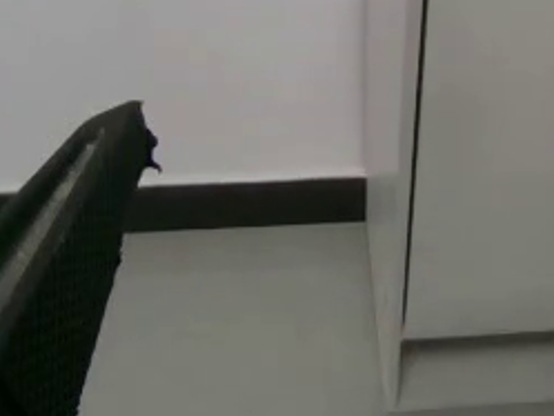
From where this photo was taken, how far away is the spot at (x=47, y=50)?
~30.8 inches

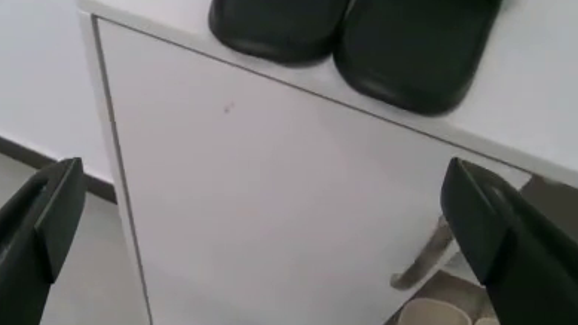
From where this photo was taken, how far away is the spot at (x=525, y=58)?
~11.7 inches

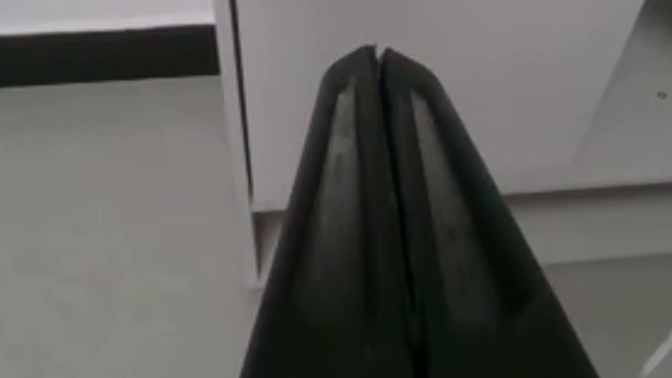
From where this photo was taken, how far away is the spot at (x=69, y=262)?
~30.4 inches

